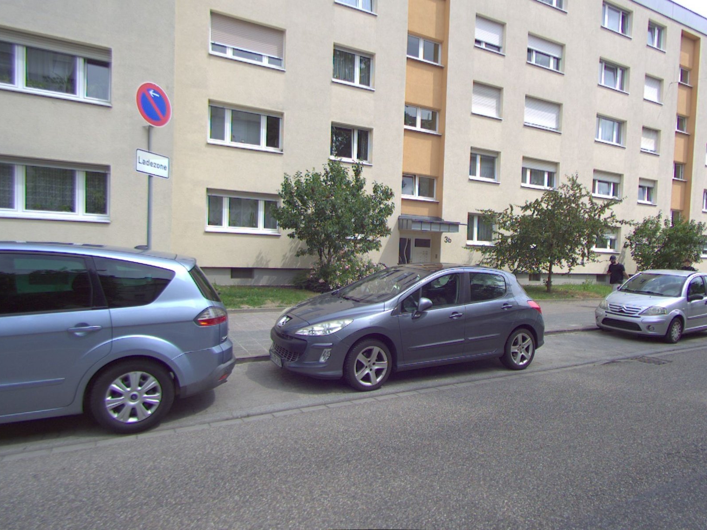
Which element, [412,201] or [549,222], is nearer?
[549,222]

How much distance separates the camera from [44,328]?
3.70 m

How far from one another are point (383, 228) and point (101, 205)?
8.27 meters

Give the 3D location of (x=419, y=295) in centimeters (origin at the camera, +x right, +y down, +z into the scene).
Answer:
(83, 37, 546)

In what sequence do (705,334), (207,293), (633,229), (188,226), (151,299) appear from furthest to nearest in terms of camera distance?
(633,229)
(188,226)
(705,334)
(207,293)
(151,299)

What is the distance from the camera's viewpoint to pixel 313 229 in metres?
13.5

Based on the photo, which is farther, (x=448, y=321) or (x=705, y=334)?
(x=705, y=334)

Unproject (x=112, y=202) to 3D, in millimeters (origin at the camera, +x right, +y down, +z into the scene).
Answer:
(-6033, -1503, 11296)

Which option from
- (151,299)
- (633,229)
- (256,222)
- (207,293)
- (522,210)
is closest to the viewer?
(151,299)

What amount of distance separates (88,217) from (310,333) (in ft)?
28.5

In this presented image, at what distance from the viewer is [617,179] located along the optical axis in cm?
2310

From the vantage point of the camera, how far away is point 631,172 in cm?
2336

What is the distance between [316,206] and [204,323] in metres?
8.95

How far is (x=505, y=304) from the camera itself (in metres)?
6.26

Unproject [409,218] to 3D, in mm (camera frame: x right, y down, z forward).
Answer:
(2139, -1691, 16435)

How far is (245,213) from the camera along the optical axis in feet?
51.2

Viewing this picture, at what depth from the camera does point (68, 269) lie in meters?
3.81

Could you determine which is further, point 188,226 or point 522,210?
point 522,210

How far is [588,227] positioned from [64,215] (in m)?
16.7

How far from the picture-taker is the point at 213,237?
14684 mm

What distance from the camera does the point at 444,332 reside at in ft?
18.5

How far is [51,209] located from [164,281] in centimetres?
889

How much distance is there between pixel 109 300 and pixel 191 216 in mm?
11099
